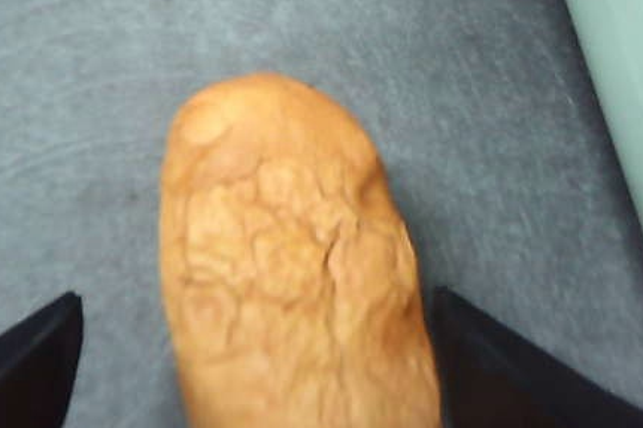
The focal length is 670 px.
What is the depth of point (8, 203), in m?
0.17
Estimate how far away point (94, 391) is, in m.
0.16
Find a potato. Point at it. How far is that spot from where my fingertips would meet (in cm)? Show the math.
Where the fingertips would meet: pixel (262, 313), depth ≈ 12.3 cm
Potato: pixel (293, 291), depth ≈ 12.3 cm
Ahead = object depth - fingertip depth = 12.3 - 12.3 = 0.0 cm
Right of the fingertips ≈ 0.6 cm
Down from the fingertips ≈ -0.4 cm
Distance = sqrt(ahead^2 + right^2 + down^2) = sqrt(0.0^2 + 0.6^2 + (-0.4)^2) = 0.7 cm
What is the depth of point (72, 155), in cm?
17.8
